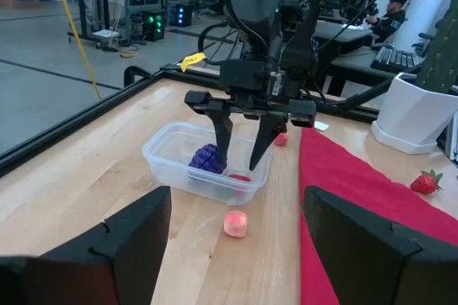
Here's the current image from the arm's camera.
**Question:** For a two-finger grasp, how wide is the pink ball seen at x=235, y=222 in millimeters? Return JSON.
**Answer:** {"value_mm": 26}

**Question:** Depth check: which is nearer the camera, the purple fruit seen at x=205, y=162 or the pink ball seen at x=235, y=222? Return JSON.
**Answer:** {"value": "pink ball"}

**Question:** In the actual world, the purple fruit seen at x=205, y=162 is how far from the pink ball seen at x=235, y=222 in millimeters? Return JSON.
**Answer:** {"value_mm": 105}

